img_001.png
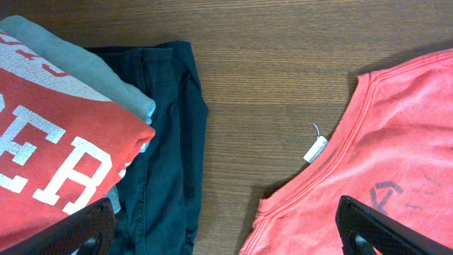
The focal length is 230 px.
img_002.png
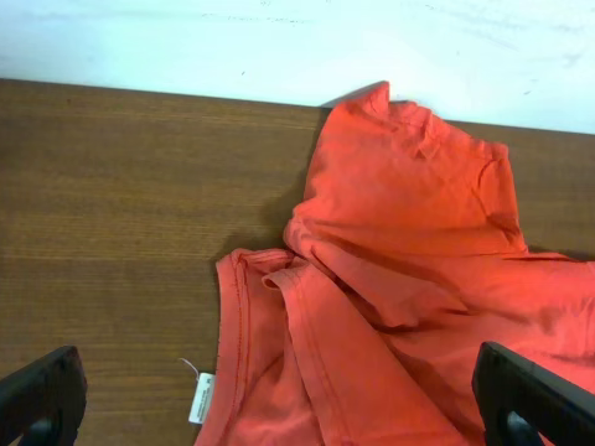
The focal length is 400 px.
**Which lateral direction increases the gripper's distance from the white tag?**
right

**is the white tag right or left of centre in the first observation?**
right

